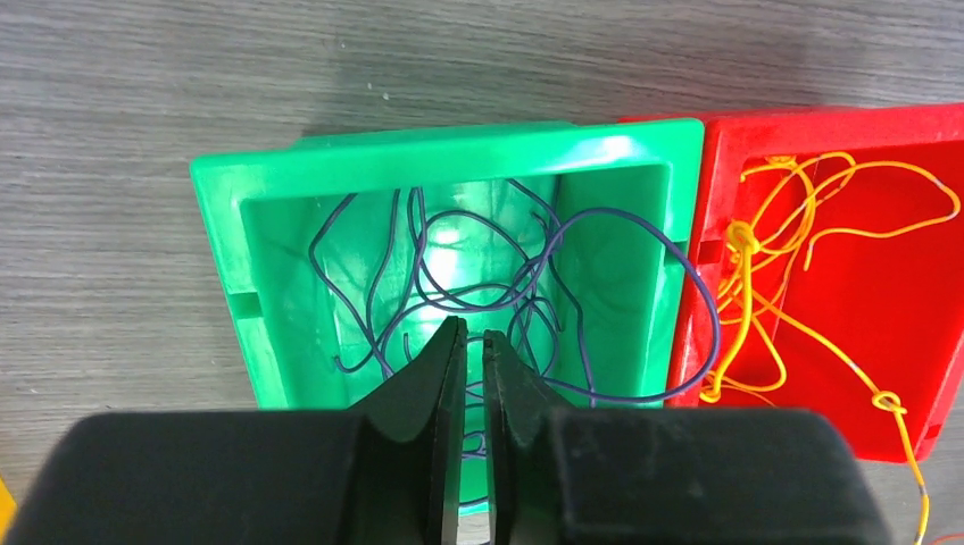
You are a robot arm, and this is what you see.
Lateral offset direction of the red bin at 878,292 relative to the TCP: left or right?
The red bin at 878,292? right.
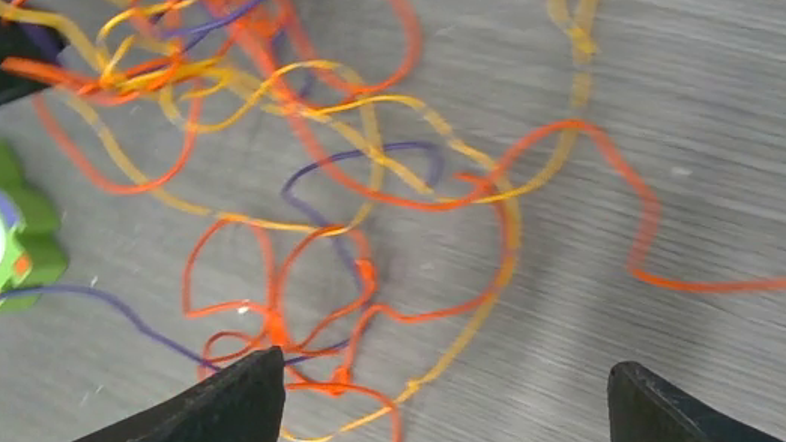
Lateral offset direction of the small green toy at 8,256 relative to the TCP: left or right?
The small green toy at 8,256? left.
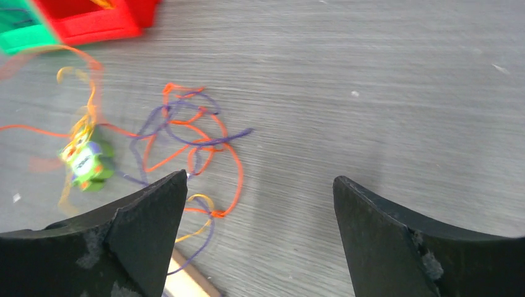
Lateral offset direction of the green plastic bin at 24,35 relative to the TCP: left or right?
The green plastic bin at 24,35? left.
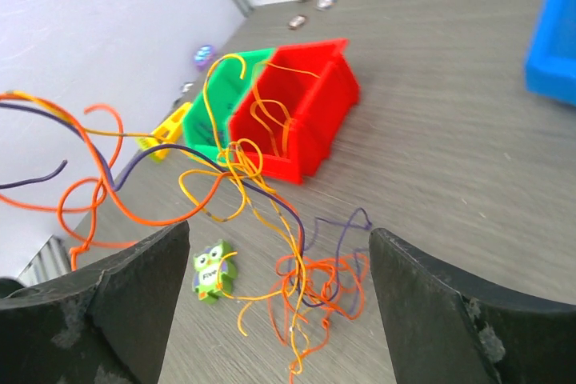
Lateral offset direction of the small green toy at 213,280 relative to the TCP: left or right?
The small green toy at 213,280? left.
